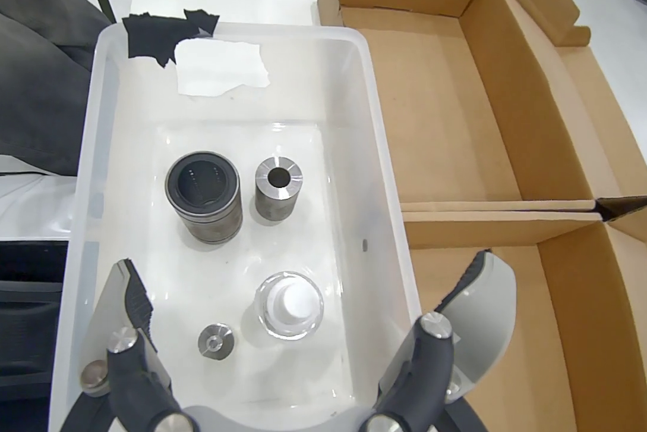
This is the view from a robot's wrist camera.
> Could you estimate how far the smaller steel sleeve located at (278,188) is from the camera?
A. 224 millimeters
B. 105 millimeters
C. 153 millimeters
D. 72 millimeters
A
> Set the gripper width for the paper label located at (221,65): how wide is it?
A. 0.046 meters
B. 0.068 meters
A
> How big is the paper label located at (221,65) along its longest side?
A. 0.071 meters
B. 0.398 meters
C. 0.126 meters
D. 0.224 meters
A
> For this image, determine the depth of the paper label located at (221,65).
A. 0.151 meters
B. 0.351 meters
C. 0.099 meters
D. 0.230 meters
D
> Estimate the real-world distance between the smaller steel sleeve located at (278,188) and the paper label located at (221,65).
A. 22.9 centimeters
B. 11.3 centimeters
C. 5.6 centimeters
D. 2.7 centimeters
B
